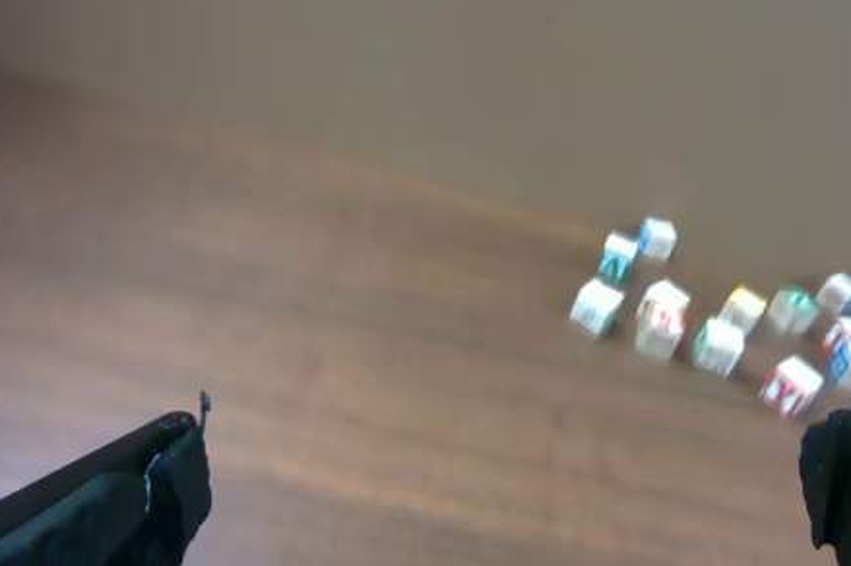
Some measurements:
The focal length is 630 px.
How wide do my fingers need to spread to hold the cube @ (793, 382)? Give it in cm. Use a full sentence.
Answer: The estimated width of the cube @ (793, 382) is 4.6 cm.
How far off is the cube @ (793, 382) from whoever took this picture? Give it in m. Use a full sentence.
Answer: From the lens, the cube @ (793, 382) is about 0.501 m away.
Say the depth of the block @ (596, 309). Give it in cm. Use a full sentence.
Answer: The estimated depth of the block @ (596, 309) from the camera is 52.3 cm.
